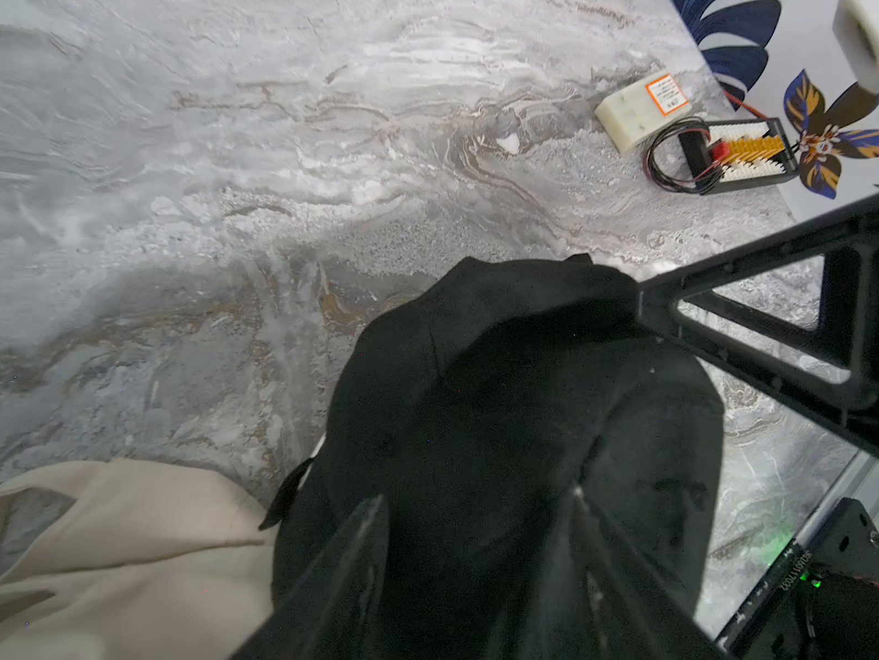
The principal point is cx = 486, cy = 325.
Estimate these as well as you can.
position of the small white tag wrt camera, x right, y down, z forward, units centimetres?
(18.4, -20.4, 36.6)
